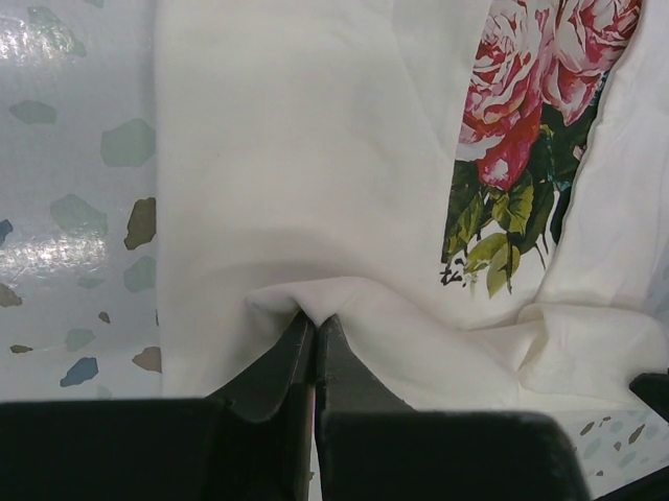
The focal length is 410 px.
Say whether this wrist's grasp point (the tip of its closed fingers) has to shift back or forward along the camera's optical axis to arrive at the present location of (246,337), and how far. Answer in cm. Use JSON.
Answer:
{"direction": "forward", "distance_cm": 2.0}

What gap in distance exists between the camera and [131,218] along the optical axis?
0.143 metres

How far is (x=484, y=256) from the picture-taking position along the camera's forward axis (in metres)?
0.204

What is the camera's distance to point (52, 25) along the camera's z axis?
0.386 feet

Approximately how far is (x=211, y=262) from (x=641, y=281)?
25.4 centimetres

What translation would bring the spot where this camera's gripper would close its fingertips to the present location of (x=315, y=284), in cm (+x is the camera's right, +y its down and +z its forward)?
(-0.2, -1.2, 1.4)

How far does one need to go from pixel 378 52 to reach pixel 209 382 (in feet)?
0.490

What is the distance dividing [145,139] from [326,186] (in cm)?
6.6

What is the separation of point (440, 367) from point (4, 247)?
174mm

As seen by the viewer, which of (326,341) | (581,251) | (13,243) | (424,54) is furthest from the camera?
(581,251)

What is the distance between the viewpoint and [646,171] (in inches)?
8.88

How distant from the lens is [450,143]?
0.567 feet

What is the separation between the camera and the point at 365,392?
7.7cm

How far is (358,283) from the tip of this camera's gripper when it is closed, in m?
0.027

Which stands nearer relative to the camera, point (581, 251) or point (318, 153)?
point (318, 153)

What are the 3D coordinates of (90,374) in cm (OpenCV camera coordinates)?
(-9.8, 4.7, 15.7)

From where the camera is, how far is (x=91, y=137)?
0.130 meters

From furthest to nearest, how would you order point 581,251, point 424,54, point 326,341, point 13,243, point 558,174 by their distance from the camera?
point 581,251 > point 558,174 > point 424,54 > point 13,243 > point 326,341

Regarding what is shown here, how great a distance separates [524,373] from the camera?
0.213 metres

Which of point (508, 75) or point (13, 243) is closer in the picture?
point (13, 243)

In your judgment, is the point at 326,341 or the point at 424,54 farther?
the point at 424,54

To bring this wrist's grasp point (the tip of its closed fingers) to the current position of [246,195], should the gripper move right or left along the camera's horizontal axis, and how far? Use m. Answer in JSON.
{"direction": "left", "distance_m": 0.027}

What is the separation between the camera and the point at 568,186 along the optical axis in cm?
20.8

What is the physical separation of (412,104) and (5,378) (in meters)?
0.184

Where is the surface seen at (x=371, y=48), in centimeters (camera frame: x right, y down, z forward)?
(1.1, -7.6, 14.9)

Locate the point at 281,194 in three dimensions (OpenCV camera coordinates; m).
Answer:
(-0.023, -0.023, 0.157)

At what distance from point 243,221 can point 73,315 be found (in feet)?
0.231
